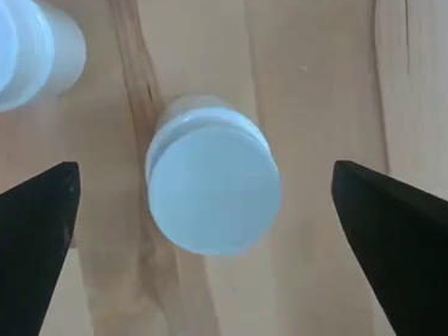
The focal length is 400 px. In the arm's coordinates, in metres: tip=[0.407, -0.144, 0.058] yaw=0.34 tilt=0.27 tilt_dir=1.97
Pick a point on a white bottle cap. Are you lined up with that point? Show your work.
White bottle cap: at (213, 188)
Going straight down, the gripper lands at: (216, 181)
Offset right in the picture ~ -0.002 m
Offset up in the picture ~ -0.002 m
Picture right, in the arm's axes = (cos(yaw), sin(yaw)) = (cos(0.34), sin(0.34)) = (0.943, 0.333)
Picture up, in the arm's axes = (-sin(yaw), cos(yaw)) = (-0.333, 0.943)
Move = offset right * picture right + offset up * picture up = -0.002 * (0.943, 0.333) + (-0.002) * (-0.333, 0.943) = (-0.001, -0.003) m
New position = tip + move = (0.407, -0.144) + (-0.001, -0.003) = (0.406, -0.147) m
Length of the move = sqrt((-0.001)**2 + (-0.003)**2) = 0.003 m
Lined up (within 0.02 m)? 0.003 < 0.02, so yes
